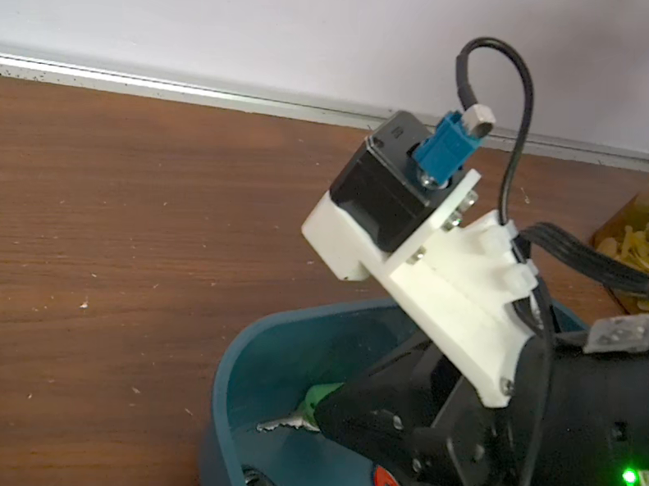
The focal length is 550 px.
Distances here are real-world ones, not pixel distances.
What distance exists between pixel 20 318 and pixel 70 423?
0.060 metres

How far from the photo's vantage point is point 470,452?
18.5 centimetres

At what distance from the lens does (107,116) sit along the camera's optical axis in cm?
37.3

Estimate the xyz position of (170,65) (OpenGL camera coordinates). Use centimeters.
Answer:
(-12.4, 12.8, -43.7)

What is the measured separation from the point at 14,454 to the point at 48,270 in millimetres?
98

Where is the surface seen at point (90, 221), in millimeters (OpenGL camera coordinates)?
(-141, 11, -315)

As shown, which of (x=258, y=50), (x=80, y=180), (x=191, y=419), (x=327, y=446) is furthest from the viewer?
(x=258, y=50)

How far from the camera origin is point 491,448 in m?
0.193

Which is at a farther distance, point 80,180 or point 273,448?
point 80,180

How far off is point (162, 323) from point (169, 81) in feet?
0.711

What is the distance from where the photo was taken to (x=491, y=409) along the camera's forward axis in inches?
7.73

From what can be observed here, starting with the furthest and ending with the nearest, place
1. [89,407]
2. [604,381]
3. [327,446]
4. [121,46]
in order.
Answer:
1. [121,46]
2. [327,446]
3. [89,407]
4. [604,381]

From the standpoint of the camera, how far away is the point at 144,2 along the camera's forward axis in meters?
0.395

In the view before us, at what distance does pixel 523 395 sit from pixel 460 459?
2.8cm

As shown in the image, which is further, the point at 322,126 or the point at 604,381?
the point at 322,126

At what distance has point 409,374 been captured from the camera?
22.3 cm

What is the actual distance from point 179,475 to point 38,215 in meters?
0.163

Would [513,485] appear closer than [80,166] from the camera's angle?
Yes

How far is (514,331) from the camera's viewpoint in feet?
0.646

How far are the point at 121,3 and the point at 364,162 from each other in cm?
28.7

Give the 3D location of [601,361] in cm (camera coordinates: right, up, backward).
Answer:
(8.3, -3.6, -18.5)

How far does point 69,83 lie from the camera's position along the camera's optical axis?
383 mm

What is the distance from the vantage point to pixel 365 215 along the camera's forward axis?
0.192 meters
